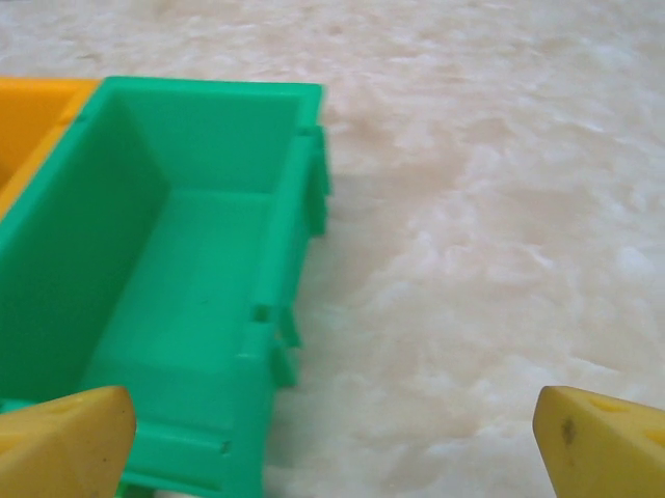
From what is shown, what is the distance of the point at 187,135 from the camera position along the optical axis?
9.23 inches

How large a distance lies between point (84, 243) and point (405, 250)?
168 millimetres

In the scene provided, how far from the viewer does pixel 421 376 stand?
0.20 m

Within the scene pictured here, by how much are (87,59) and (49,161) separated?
9.97 inches

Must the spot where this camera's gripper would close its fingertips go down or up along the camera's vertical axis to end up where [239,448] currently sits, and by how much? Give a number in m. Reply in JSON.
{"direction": "down", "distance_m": 0.035}

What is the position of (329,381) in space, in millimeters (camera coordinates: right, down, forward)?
(-1, 63, 201)

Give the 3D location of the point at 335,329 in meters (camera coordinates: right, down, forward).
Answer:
(0.001, 0.040, 0.215)

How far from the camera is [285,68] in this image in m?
0.34

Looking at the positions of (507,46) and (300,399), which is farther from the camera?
(507,46)

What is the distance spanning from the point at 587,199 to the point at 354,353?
0.17m

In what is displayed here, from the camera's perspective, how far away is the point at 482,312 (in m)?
0.21

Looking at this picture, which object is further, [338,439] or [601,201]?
[601,201]

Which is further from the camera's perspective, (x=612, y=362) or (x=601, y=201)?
(x=601, y=201)

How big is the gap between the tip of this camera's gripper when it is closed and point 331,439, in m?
0.11

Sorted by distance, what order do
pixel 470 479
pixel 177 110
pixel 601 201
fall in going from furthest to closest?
1. pixel 601 201
2. pixel 177 110
3. pixel 470 479

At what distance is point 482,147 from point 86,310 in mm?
258

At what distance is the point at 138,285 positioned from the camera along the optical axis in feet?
0.76

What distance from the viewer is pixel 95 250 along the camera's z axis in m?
0.20

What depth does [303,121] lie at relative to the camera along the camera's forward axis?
0.19 meters

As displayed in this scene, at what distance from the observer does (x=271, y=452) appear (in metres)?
0.18

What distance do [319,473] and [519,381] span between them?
102mm

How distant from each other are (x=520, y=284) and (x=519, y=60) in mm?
207

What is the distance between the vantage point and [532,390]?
0.627 ft

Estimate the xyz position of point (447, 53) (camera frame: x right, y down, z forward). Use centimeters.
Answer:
(9.5, -16.7, 33.7)

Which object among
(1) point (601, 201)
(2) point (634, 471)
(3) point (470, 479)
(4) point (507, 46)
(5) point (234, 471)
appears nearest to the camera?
(2) point (634, 471)

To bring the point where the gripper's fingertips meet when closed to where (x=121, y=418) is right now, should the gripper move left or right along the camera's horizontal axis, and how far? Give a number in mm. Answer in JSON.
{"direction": "left", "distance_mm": 47}

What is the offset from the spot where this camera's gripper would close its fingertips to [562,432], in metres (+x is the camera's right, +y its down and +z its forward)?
(0.047, 0.002, -0.010)
